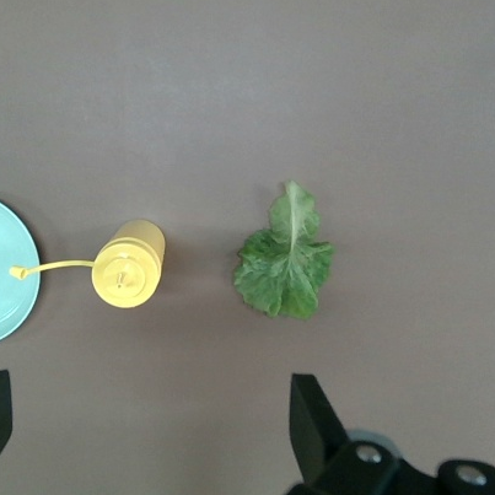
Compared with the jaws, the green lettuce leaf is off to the right.
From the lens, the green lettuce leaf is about 23.2 inches away.
